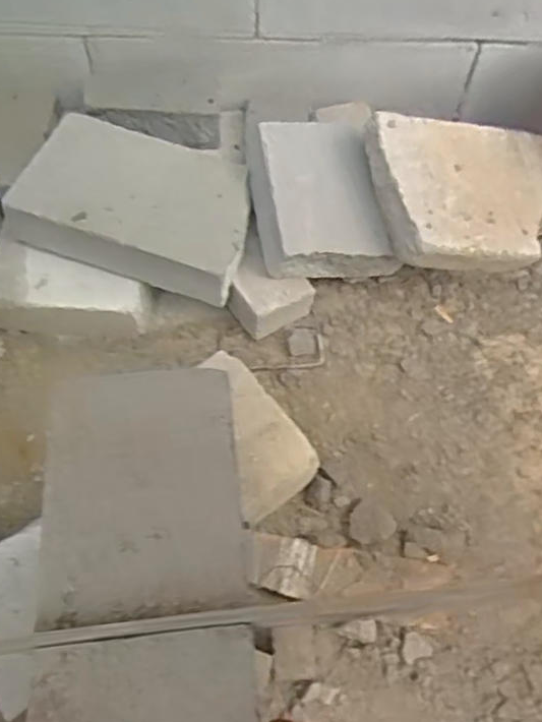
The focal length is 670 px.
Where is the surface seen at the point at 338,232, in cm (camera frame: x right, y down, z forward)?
(9.5, -18.1, 93.7)

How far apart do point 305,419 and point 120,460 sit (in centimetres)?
59.6

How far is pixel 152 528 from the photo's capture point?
33.5cm

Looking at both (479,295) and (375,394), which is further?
(479,295)

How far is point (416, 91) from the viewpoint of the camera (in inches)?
43.96

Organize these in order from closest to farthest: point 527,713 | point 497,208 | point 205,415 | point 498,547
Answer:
point 205,415 < point 527,713 < point 498,547 < point 497,208

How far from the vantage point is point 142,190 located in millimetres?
943

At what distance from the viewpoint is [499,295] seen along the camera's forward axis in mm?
1062

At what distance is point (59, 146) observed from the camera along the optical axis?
96.3 centimetres

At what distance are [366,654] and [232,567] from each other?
525mm

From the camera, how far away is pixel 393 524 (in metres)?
0.861

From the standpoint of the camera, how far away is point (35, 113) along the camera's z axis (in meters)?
1.126

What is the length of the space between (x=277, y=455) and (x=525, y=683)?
380 mm

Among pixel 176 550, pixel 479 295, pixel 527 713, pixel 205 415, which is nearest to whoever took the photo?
pixel 176 550

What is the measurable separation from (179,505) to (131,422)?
5.4cm

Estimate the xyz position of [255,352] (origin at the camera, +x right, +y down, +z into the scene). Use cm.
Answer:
(-2.3, -1.3, 100.0)

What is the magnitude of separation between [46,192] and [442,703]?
2.629 feet

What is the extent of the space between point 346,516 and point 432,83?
72.4cm

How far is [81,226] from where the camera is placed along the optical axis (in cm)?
90.2

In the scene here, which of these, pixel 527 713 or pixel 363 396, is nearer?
pixel 527 713

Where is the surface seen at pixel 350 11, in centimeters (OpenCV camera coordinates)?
(12.2, -53.5, 100.6)

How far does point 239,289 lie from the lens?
95.3 centimetres

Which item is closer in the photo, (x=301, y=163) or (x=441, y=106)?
(x=301, y=163)
